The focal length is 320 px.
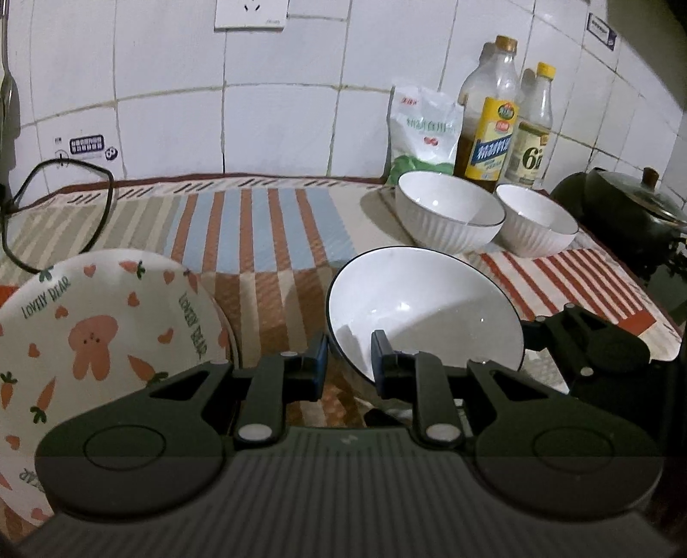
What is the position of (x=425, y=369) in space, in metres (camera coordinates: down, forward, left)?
(0.032, 0.092, -0.024)

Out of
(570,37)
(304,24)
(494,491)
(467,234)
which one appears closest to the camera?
(494,491)

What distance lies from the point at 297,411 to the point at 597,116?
79.2 centimetres

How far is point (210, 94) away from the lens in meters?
0.341

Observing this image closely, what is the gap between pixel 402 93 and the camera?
1.308 feet

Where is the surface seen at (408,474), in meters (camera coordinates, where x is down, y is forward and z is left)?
(0.037, 0.047, -0.011)

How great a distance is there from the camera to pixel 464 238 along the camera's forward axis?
281 mm

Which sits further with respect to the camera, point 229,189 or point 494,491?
point 229,189

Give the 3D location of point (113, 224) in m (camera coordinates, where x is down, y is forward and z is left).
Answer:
(-0.047, 0.299, 0.270)

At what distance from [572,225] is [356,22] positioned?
0.377 m

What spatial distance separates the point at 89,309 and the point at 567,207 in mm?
768

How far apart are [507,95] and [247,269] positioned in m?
0.423

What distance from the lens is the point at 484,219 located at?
335 millimetres

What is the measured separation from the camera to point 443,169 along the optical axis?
43.3 cm

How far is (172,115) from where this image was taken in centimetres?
34.1

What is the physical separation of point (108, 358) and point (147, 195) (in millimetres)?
272

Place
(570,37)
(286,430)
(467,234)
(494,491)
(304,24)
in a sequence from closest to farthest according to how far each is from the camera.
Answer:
(494,491)
(286,430)
(467,234)
(304,24)
(570,37)

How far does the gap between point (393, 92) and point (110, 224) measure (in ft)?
1.320

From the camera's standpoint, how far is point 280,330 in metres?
0.227

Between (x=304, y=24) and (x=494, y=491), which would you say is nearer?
(x=494, y=491)

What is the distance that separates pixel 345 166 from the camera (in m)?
0.461

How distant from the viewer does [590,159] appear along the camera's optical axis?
0.567 metres

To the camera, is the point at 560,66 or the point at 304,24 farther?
the point at 560,66
